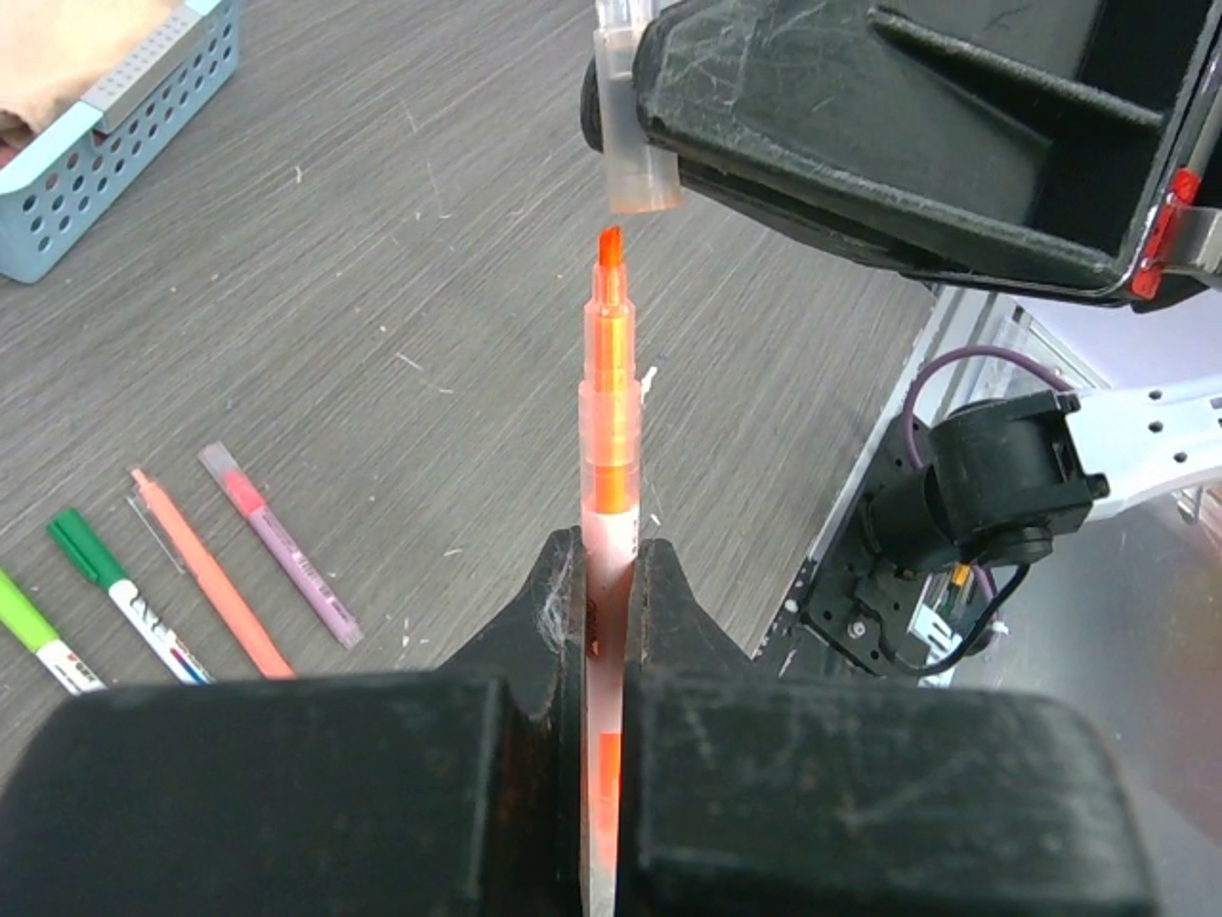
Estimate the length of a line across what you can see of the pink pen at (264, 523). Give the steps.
Physical size ~ 12.0 cm
Endpoints: (206, 446), (355, 642)
Size in the image = sqrt((355 - 206)**2 + (642 - 446)**2) = 246 px
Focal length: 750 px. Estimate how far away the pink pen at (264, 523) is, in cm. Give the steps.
Distance from the camera = focal length * physical size / size in the image = 750 * 12.0 / 246 = 36.6 cm
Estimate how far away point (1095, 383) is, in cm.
67.5
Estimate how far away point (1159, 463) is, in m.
0.367
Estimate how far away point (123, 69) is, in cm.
33.5
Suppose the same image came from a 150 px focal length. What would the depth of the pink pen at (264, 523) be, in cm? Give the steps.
Distance from the camera = focal length * physical size / size in the image = 150 * 12.0 / 246 = 7.3 cm
